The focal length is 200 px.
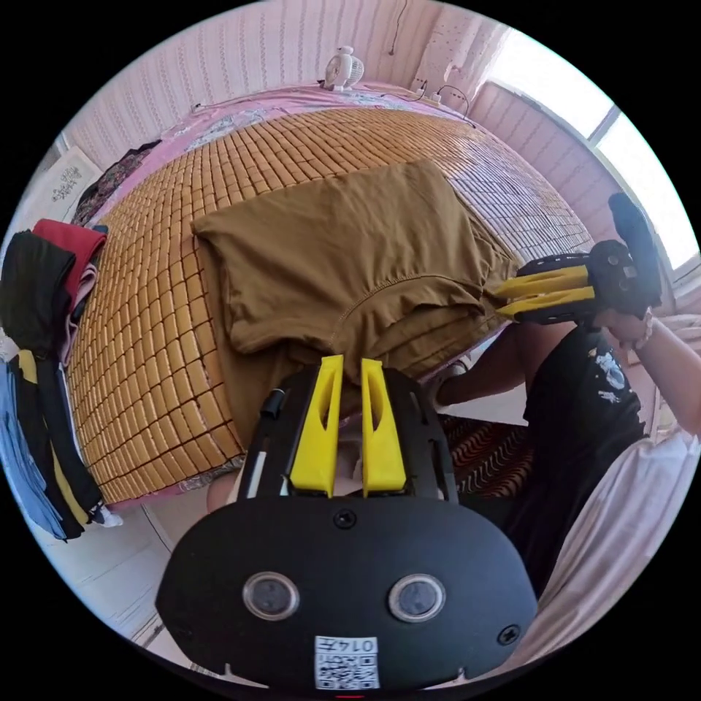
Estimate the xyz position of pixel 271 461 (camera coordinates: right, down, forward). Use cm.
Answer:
(-3.0, 3.7, 6.4)

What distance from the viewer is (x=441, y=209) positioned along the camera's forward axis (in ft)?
1.04

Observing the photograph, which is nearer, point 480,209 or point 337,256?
point 337,256

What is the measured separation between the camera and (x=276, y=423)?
78 millimetres

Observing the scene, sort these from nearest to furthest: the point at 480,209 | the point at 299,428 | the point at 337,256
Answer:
the point at 299,428 < the point at 337,256 < the point at 480,209

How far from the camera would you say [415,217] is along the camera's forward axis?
1.002 feet

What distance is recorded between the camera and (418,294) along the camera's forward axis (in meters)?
0.27

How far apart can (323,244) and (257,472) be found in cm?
29.7

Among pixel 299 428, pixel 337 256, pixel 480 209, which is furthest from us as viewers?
pixel 480 209

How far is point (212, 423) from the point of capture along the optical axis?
0.22 metres

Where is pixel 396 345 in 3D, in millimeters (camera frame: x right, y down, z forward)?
(54, -14, 261)

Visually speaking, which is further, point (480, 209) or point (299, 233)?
point (480, 209)

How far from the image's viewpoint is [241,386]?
0.758ft

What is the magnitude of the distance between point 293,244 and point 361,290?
0.416 ft

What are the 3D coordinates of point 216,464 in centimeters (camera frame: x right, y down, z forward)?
(-18.7, 14.5, 21.7)

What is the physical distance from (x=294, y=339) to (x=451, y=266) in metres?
0.27

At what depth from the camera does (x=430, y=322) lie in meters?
0.27

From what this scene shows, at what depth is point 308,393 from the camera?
0.09 metres

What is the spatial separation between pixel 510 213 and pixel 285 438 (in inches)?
26.35

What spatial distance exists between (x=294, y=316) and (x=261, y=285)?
0.07 meters

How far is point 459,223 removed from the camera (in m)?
0.32

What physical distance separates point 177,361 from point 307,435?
0.923 ft
